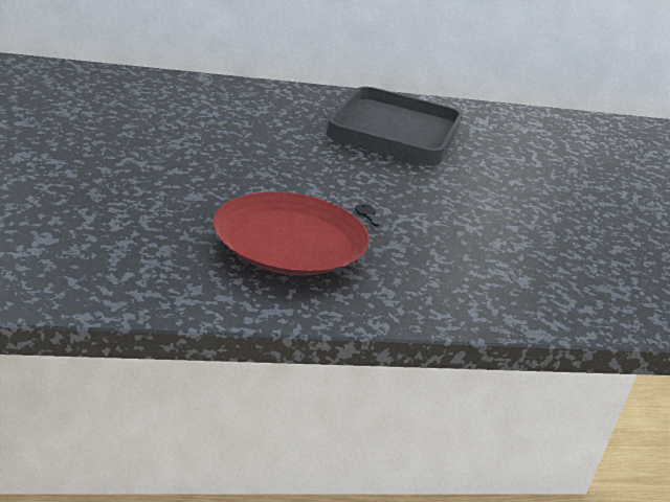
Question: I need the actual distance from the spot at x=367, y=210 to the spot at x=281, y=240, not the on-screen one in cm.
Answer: Approx. 12.6 centimeters.

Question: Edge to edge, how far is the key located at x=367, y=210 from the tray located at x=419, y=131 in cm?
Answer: Approx. 15.3 centimeters.

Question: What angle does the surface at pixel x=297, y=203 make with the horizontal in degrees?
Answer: Approx. 43 degrees.

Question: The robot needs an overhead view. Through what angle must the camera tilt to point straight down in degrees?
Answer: Approx. 60 degrees.

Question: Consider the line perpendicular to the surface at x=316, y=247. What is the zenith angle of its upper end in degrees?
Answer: Approx. 0 degrees.

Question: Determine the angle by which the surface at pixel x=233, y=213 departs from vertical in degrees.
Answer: Approx. 49 degrees.

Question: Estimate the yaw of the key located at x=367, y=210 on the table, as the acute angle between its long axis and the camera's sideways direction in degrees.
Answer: Approx. 69 degrees.

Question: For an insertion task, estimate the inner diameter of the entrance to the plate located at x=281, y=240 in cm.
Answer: Approx. 14.9 centimeters.

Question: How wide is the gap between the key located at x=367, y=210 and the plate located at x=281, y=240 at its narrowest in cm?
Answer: Approx. 3.4 centimeters.

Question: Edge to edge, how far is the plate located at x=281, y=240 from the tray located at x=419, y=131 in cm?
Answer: Approx. 20.0 centimeters.

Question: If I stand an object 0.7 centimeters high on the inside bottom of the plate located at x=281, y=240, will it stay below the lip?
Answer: Yes.

